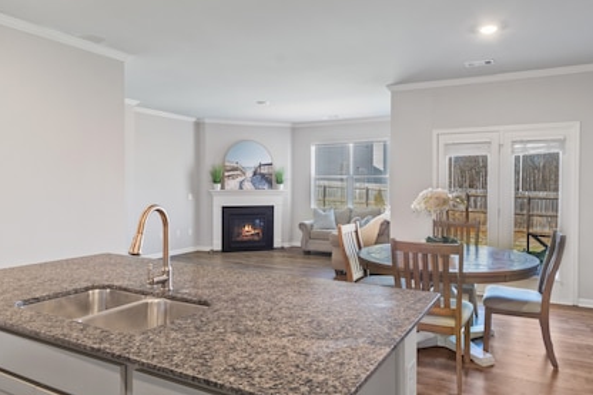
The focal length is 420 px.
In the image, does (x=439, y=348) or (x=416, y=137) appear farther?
(x=416, y=137)

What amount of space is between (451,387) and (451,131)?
3.04m

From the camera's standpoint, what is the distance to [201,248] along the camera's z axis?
27.5 feet

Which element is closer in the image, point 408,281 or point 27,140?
point 408,281

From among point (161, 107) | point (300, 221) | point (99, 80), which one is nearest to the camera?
point (99, 80)

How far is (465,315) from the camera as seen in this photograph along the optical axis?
271cm

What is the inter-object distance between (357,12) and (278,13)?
0.58 metres

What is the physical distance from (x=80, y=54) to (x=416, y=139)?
142 inches

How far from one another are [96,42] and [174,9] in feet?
3.72

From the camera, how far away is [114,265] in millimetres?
2354

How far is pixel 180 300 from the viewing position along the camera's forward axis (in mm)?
1713

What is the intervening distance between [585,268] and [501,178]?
49.6 inches

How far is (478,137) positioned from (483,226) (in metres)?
1.02

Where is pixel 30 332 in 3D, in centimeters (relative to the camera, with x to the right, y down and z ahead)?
(-79, 41, 136)

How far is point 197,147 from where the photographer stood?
27.4 ft

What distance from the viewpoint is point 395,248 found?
8.80 ft

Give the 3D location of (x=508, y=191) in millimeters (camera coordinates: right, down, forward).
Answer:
(2397, -66, 4561)

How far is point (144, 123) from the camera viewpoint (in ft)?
24.1

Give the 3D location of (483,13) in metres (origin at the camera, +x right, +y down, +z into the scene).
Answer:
(1.37, -1.34, 2.93)

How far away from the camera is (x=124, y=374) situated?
1.21m

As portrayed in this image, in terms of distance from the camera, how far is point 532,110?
14.4 ft

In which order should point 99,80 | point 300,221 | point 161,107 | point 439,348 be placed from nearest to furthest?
point 439,348 < point 99,80 < point 161,107 < point 300,221

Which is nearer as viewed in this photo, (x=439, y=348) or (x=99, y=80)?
(x=439, y=348)
